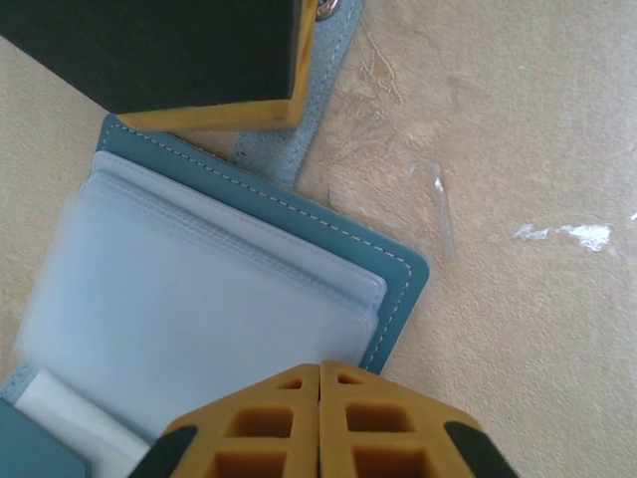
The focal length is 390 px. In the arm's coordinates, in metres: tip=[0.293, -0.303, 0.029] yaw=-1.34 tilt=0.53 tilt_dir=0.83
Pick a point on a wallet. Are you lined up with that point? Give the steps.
Wallet: pixel (193, 281)
Going straight down, the gripper lands at: (331, 361)
Gap right in the image ≈ -0.036 m
Gap up in the image ≈ 0.022 m
Image right, in the arm's axes = (cos(yaw), sin(yaw)) = (cos(-1.34), sin(-1.34)) = (0.229, -0.973)
Image up, in the arm's axes = (-sin(yaw), cos(yaw)) = (0.973, 0.229)
Move = gap right × image right + gap up × image up = -0.036 × (0.229, -0.973) + 0.022 × (0.973, 0.229) = (0.013, 0.040) m
New position = tip + move = (0.293, -0.303) + (0.013, 0.040) = (0.306, -0.263) m
Length of the move = √(0.013² + 0.040²) = 0.042 m
Lined up (within 0.02 m)? 0.042 ≥ 0.02, so no
